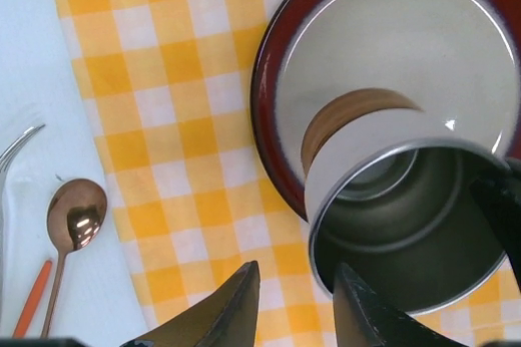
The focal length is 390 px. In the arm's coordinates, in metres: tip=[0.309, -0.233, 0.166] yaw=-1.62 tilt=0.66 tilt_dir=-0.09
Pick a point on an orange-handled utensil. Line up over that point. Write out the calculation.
Orange-handled utensil: pixel (32, 303)
Where the gripper would land: (291, 206)
Gap right in the image ≈ -0.207 m
Gap up in the image ≈ -0.080 m
Image right, in the arm's axes = (cos(yaw), sin(yaw)) = (cos(-1.62), sin(-1.62)) = (-0.049, -0.999)
Image up, in the arm's axes = (-sin(yaw), cos(yaw)) = (0.999, -0.049)
Move = gap right · image right + gap up · image up = -0.207 · (-0.049, -0.999) + (-0.080) · (0.999, -0.049) = (-0.070, 0.211) m
Goal = tip + move = (0.309, -0.233) + (-0.070, 0.211) = (0.239, -0.022) m
Distance to move = √((-0.070)² + 0.211²) = 0.222 m
Lined up before moving (within 0.02 m)? 0.222 ≥ 0.02, so no
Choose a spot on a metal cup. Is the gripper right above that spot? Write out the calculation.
Metal cup: pixel (393, 213)
Where the gripper would land: (291, 206)
Gap right in the image ≈ 0.050 m
Gap up in the image ≈ 0.011 m
Image right, in the arm's axes = (cos(yaw), sin(yaw)) = (cos(-1.62), sin(-1.62)) = (-0.049, -0.999)
Image up, in the arm's axes = (-sin(yaw), cos(yaw)) = (0.999, -0.049)
Move = gap right · image right + gap up · image up = 0.050 · (-0.049, -0.999) + 0.011 · (0.999, -0.049) = (0.009, -0.050) m
Goal = tip + move = (0.309, -0.233) + (0.009, -0.050) = (0.318, -0.283) m
Distance to move = √(0.009² + (-0.050)²) = 0.051 m
Lined up (within 0.02 m)? 0.051 ≥ 0.02, so no
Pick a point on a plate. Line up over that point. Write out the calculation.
Plate: pixel (460, 45)
Where the gripper would land: (291, 206)
Gap right in the image ≈ 0.115 m
Gap up in the image ≈ 0.110 m
Image right, in the arm's axes = (cos(yaw), sin(yaw)) = (cos(-1.62), sin(-1.62)) = (-0.049, -0.999)
Image up, in the arm's axes = (-sin(yaw), cos(yaw)) = (0.999, -0.049)
Move = gap right · image right + gap up · image up = 0.115 · (-0.049, -0.999) + 0.110 · (0.999, -0.049) = (0.104, -0.120) m
Goal = tip + move = (0.309, -0.233) + (0.104, -0.120) = (0.413, -0.353) m
Distance to move = √(0.104² + (-0.120)²) = 0.159 m
Lined up before moving (within 0.02 m)? 0.159 ≥ 0.02, so no
